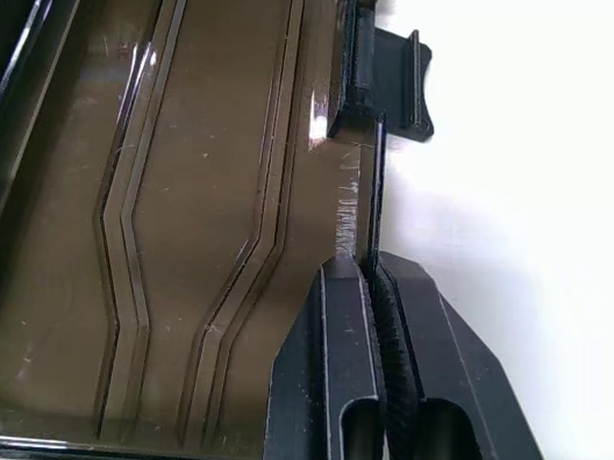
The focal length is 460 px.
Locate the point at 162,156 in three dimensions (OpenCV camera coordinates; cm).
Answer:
(-3.4, -1.7, 10.8)

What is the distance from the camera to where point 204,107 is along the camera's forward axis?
4.53 inches

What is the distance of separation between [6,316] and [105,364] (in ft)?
0.074

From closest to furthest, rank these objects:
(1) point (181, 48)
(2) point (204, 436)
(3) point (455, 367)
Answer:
(3) point (455, 367) → (2) point (204, 436) → (1) point (181, 48)

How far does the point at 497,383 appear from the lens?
6.3cm

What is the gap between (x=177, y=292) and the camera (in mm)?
97

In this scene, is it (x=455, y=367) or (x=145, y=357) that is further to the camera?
(x=145, y=357)

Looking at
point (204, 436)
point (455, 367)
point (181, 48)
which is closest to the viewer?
point (455, 367)

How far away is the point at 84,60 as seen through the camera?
11.5cm

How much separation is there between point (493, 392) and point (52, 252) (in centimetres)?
8.8

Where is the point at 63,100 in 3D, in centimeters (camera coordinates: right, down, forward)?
(-5.9, -3.1, 10.9)

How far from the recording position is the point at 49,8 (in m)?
0.117

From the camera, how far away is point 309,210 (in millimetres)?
110

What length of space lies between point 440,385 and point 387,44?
102mm

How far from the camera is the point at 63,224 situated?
9.8cm

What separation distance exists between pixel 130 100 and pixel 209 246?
4.3 centimetres

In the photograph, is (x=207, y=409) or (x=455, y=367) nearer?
(x=455, y=367)

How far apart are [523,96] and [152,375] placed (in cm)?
14.3

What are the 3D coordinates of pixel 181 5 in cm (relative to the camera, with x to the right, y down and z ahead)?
(-3.5, -6.2, 12.7)

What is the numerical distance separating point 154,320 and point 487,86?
0.128m

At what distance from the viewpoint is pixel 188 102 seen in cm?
11.5

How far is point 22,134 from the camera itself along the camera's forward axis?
104 mm

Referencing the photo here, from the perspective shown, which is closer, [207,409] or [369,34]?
[207,409]
